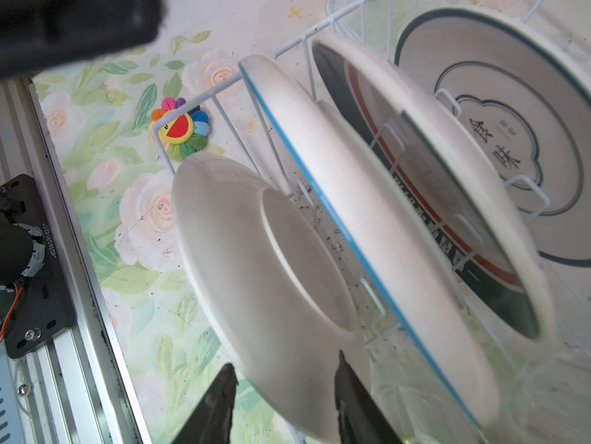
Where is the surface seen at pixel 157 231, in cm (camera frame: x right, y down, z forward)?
(-15.7, 1.0, 27.5)

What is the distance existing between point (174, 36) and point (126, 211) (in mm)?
249

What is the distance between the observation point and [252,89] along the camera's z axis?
0.084 meters

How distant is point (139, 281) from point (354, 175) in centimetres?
27.7

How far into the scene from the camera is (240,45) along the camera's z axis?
0.345 m

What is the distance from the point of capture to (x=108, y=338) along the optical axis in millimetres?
245

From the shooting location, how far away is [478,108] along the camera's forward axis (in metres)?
0.176

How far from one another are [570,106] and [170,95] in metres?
0.373

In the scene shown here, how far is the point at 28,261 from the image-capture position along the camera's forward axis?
9.93 inches

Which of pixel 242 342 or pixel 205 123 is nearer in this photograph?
pixel 242 342

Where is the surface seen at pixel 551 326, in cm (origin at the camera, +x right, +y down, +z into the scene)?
(9.3, 3.5, 9.3)

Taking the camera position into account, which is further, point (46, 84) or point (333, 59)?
point (46, 84)

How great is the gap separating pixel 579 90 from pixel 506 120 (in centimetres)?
6.6

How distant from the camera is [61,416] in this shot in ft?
0.736

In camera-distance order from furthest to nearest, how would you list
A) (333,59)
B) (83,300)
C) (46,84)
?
(46,84)
(83,300)
(333,59)

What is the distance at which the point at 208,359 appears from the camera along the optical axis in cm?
23.2

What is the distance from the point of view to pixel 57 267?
0.869 ft

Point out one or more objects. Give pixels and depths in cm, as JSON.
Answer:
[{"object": "plush flower toy", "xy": [180, 128], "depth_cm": 29.2}]
